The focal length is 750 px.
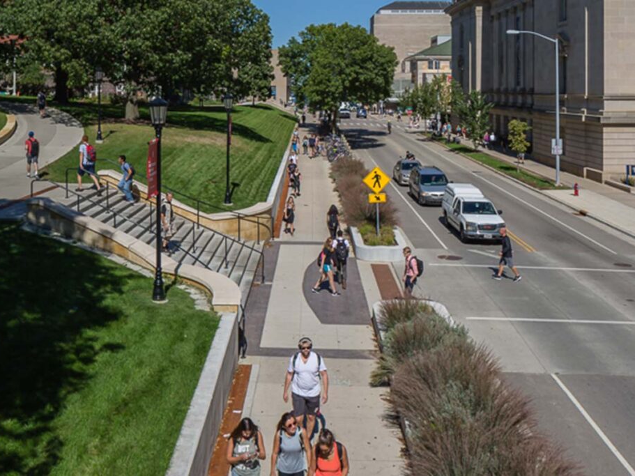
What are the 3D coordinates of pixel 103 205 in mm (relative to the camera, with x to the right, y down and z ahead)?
(-6728, -1030, 23625)

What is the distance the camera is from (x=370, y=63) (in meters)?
73.1

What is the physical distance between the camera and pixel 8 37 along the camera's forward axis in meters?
48.2

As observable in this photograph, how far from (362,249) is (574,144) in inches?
1245

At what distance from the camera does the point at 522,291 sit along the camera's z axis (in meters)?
22.0

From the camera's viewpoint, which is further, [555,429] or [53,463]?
[555,429]

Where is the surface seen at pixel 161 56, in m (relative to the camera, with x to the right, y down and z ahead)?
(-8.40, -9.75, 40.42)

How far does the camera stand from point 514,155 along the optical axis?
6542cm

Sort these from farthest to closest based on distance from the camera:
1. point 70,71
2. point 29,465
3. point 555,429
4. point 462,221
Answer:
point 70,71 > point 462,221 > point 555,429 > point 29,465

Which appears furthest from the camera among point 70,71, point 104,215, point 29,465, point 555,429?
point 70,71

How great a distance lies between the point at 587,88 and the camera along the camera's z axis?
1948 inches

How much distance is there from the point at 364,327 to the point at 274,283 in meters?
4.81

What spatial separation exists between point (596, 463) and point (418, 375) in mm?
2879

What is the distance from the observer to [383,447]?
1148cm

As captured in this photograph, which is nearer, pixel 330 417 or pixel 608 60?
pixel 330 417

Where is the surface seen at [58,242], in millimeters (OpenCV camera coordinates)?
(-6180, 117, 17954)

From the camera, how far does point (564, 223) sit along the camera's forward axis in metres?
34.7

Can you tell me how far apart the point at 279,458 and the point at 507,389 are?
13.2ft

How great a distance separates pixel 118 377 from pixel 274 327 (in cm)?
641

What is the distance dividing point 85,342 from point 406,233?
2062 centimetres

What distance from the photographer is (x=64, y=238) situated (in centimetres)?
1869

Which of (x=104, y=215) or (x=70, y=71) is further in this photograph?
(x=70, y=71)

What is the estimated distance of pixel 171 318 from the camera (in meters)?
14.7
